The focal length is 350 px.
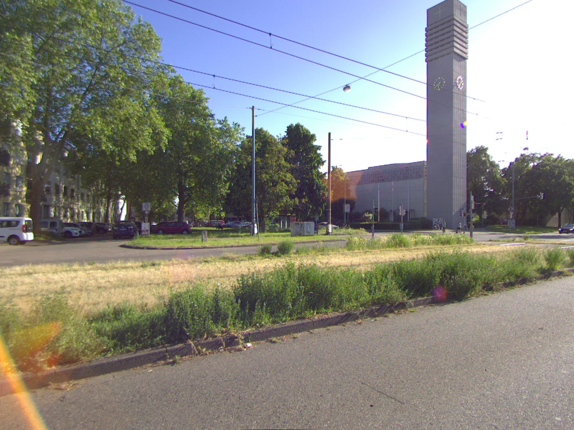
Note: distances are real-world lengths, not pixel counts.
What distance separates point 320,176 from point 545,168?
157 ft

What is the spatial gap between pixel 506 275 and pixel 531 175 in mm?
77075

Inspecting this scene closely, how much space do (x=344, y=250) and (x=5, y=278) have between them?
1160 cm

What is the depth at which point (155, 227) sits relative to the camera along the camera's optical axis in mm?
37648

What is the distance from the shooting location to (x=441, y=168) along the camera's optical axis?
64749 millimetres

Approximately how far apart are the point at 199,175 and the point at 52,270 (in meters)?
33.0

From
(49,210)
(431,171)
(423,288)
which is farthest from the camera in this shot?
(431,171)

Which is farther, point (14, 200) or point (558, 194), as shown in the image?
point (558, 194)

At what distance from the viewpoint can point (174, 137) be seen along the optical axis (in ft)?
123

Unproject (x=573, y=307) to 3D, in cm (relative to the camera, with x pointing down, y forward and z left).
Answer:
(153, 619, -493)

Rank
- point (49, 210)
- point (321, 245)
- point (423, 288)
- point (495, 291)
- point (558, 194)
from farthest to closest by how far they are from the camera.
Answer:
point (558, 194) > point (49, 210) > point (321, 245) > point (495, 291) > point (423, 288)

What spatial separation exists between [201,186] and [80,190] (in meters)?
28.1

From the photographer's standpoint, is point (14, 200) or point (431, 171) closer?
point (14, 200)

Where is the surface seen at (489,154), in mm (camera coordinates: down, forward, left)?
(-12397, 76915, -43318)

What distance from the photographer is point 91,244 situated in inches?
820

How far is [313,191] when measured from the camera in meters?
55.0

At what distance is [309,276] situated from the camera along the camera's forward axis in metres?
5.73

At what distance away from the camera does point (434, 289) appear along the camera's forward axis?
266 inches

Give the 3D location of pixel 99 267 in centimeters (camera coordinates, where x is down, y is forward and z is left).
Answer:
(141, 970, 522)

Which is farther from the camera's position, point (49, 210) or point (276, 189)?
point (49, 210)

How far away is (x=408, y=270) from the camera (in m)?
7.04

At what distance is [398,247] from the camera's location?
16.5m

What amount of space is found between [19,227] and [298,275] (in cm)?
2555
